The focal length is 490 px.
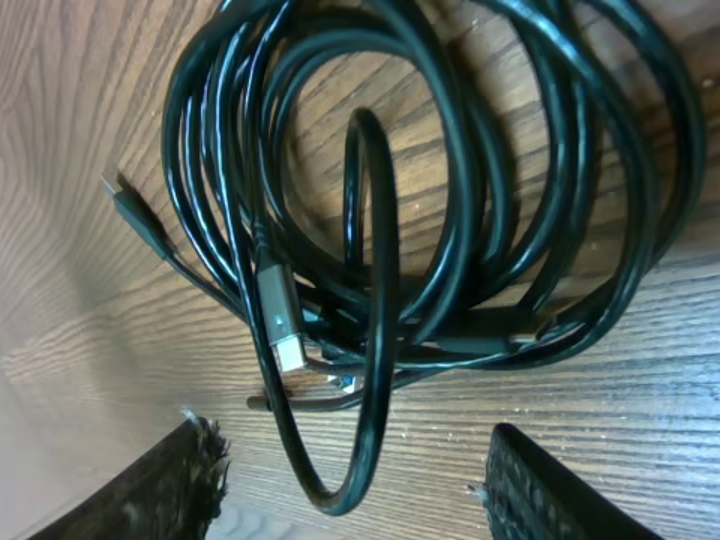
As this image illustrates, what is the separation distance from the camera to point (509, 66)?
10.7 cm

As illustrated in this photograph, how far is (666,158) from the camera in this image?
96mm

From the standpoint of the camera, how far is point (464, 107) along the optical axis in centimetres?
10.3

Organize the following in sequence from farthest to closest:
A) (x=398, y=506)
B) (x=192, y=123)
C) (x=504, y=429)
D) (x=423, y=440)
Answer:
1. (x=398, y=506)
2. (x=423, y=440)
3. (x=192, y=123)
4. (x=504, y=429)

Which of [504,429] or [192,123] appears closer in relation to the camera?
[504,429]

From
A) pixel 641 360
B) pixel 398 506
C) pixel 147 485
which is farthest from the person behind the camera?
pixel 398 506

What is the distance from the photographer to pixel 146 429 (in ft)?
1.20

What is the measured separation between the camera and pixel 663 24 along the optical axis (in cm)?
8.8

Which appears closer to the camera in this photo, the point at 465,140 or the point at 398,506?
the point at 465,140

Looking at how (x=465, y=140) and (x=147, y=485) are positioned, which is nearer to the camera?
(x=147, y=485)

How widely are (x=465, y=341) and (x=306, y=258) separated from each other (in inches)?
2.21

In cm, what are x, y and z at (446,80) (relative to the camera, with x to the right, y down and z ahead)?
(1.8, -4.0, 10.1)

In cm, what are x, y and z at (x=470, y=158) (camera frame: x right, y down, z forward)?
(2.4, -2.4, 10.4)

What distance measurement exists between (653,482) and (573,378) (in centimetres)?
3.5

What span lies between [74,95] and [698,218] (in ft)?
0.80

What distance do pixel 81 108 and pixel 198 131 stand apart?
0.11 metres

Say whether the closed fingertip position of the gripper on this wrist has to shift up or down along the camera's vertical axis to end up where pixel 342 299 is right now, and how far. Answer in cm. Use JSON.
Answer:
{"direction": "up", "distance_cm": 2.6}

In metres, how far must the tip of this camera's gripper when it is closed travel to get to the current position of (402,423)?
0.09

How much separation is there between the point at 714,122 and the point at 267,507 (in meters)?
0.29

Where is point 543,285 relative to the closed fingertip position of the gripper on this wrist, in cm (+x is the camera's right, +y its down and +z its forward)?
(4.4, -3.1, 2.2)

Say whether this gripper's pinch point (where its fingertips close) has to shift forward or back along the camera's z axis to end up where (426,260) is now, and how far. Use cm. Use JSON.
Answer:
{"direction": "forward", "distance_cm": 4.7}

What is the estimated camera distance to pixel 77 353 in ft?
1.27

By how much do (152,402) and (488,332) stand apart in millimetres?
281

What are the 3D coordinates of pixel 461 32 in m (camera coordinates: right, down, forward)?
(0.023, -0.054, 0.109)

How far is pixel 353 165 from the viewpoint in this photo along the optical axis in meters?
0.14

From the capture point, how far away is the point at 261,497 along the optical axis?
0.29 metres

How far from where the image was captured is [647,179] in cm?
9.3
